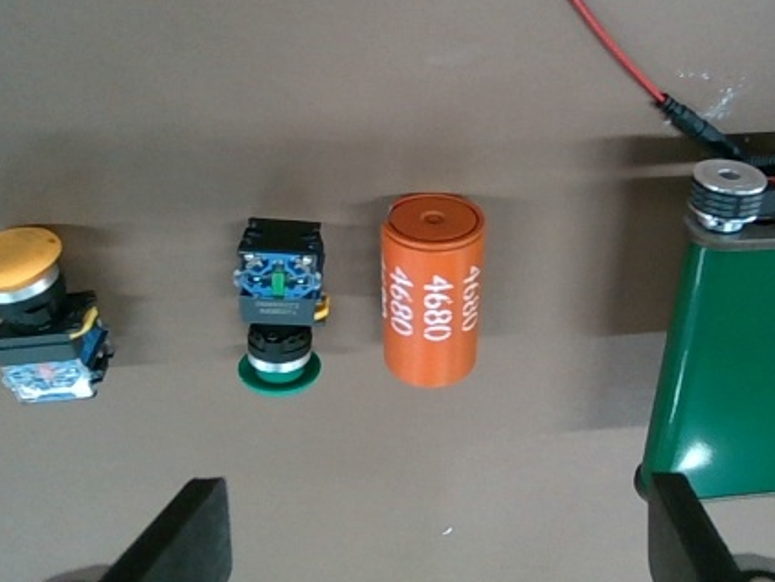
Operator: For someone standing behind the camera and facing the same way, is the orange cylinder located at 432,232 to their right or left of the yellow button located at 8,259?
Robot: Right.
Operator: Should a stitched panorama frame go on the left or right edge to reveal more space on the side of the gripper opposite the yellow button located at 8,259?
Robot: Right.
